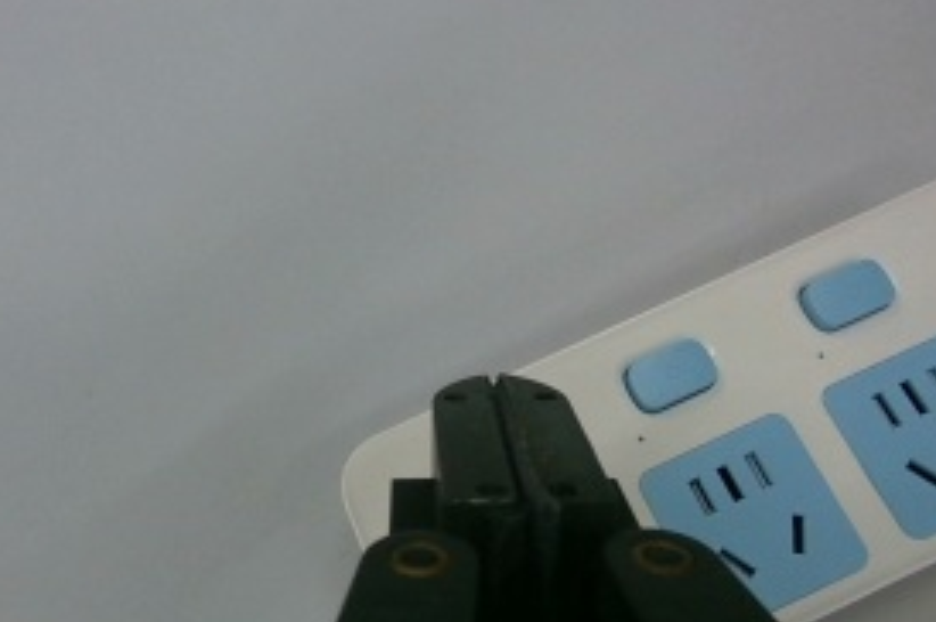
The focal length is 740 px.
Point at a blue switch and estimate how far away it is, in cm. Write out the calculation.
Pixel: (848, 292)
Opposite edges: (808, 313), (885, 275)
Size in the image = √((885 − 808)² + (313 − 275)²) = 86 px
Real size ≈ 1.9 cm
Distance from the camera = focal length × real size / size in the image = 740 × 1.9 / 86 = 16.3 cm
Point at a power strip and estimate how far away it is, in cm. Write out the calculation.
Pixel: (842, 411)
Opposite edges: (788, 250), (935, 563)
Size in the image = √((935 − 788)² + (563 − 250)²) = 346 px
Real size ≈ 7.0 cm
Distance from the camera = focal length × real size / size in the image = 740 × 7.0 / 346 = 15.0 cm
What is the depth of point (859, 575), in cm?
14.4
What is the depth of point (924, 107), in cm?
20.8
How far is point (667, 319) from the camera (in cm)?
16.2
